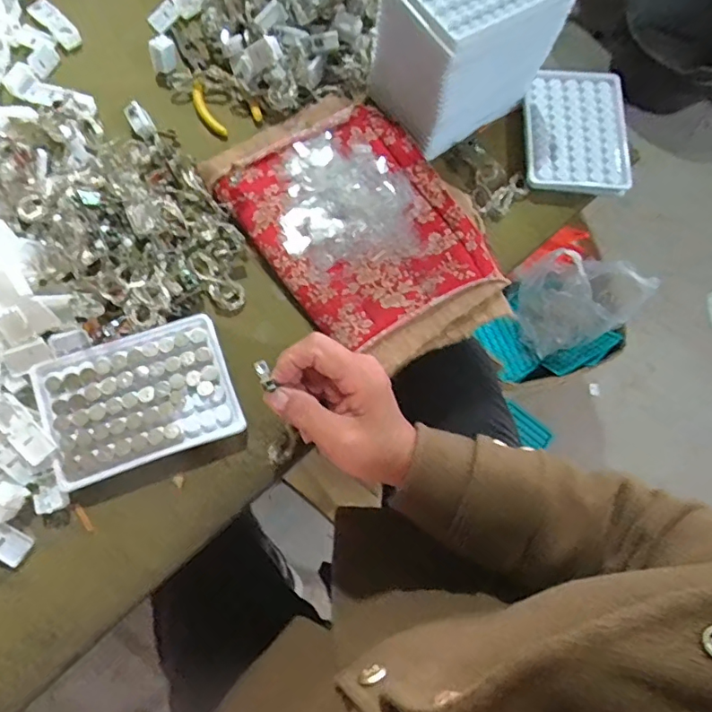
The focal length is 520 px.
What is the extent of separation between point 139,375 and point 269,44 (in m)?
0.289

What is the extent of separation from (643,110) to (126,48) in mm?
1332

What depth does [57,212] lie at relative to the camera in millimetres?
380

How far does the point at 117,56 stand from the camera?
1.575ft

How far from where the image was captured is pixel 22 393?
37.2 cm

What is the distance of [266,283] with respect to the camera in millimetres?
428

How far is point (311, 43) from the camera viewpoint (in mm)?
461

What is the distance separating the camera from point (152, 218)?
1.341 feet

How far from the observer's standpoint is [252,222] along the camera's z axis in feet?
1.379

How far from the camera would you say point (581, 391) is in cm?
116.9

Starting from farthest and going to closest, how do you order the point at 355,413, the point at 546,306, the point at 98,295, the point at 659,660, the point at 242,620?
the point at 546,306, the point at 242,620, the point at 98,295, the point at 355,413, the point at 659,660

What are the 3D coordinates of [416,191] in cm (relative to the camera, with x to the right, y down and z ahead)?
(5.1, -13.9, 43.9)

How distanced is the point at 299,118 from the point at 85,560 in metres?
0.390

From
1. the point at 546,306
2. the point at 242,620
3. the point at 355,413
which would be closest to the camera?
the point at 355,413

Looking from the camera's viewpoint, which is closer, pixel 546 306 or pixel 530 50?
pixel 530 50

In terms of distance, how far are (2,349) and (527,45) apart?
1.513ft

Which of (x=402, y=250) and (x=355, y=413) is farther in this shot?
(x=402, y=250)

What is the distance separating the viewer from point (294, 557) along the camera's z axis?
1013 mm

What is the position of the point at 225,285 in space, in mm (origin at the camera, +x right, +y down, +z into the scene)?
(-105, -56, 417)

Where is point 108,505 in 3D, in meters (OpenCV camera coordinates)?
(-0.172, 0.104, 0.362)

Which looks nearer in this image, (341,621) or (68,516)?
(68,516)

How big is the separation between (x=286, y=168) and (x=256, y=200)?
42 millimetres

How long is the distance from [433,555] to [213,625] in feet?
0.873
